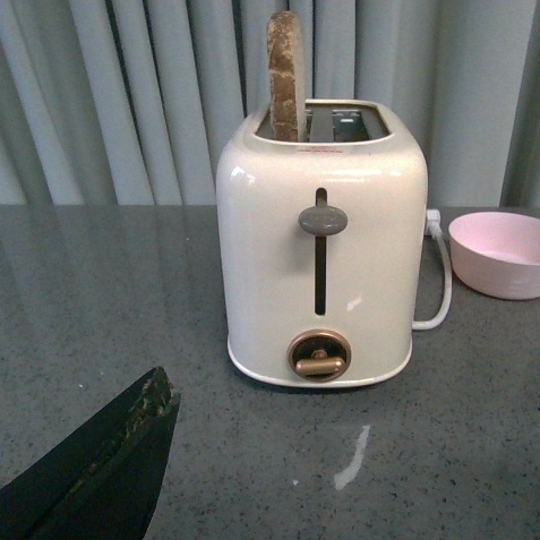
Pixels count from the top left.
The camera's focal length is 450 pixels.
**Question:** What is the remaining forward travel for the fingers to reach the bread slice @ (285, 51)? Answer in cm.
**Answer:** 23.7 cm forward.

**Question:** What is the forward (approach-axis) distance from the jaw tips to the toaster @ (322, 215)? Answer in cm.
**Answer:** About 12.5 cm along the axis.

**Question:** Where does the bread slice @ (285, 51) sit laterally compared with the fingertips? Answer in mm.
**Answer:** From here, 25 mm left.

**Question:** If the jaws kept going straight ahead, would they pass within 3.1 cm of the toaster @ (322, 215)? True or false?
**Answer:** true

